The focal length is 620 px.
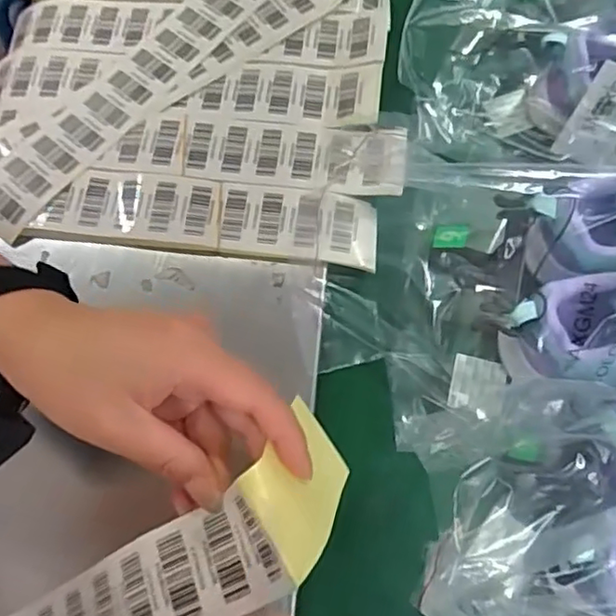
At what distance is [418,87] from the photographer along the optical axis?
0.430 meters

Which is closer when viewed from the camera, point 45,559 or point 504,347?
point 504,347

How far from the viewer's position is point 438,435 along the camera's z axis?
401mm

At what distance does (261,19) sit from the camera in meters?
0.486

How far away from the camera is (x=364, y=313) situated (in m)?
0.421

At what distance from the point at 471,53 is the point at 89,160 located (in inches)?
12.21

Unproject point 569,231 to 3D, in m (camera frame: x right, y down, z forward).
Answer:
(0.162, -0.048, 0.388)

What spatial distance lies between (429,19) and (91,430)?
0.341 m

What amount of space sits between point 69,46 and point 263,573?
423 millimetres

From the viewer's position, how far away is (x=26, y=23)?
1.659 feet

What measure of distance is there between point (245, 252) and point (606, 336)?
23.2 centimetres

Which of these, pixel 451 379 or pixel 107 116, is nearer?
pixel 451 379

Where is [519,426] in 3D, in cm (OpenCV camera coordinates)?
(13.1, 7.4, 38.7)

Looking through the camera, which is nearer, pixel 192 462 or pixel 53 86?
pixel 192 462

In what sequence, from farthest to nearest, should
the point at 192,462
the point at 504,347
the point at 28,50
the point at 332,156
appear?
1. the point at 28,50
2. the point at 332,156
3. the point at 504,347
4. the point at 192,462

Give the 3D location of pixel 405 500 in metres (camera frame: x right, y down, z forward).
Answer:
(0.061, 0.120, 0.391)

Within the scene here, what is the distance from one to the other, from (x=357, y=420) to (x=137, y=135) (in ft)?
0.853

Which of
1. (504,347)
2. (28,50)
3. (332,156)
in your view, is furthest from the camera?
(28,50)

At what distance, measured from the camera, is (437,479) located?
393 millimetres

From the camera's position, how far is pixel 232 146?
1.487 feet

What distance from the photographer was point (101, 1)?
0.502 meters

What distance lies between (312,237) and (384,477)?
16.6 cm

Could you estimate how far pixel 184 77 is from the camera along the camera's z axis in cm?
47.2
